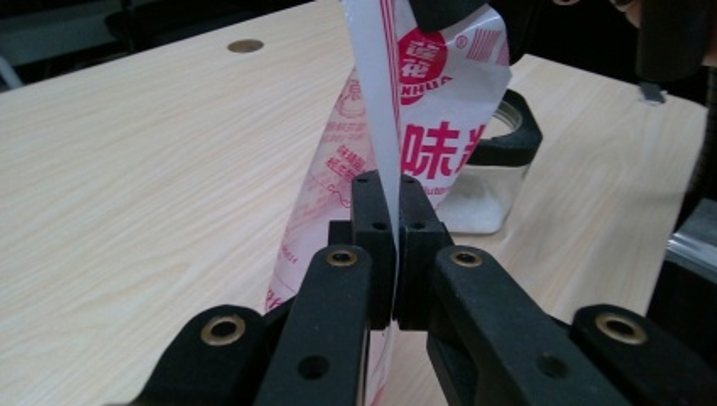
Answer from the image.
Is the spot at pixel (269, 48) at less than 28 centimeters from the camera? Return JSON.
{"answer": false}

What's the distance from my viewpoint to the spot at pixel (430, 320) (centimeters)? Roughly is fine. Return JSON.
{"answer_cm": 8}

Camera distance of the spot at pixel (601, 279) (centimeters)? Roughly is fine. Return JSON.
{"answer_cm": 24}

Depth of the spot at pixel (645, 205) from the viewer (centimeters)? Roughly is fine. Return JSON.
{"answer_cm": 29}

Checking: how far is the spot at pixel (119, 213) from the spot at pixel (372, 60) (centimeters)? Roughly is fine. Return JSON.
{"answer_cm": 28}

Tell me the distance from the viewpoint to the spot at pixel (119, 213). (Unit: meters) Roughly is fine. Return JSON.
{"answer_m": 0.27}

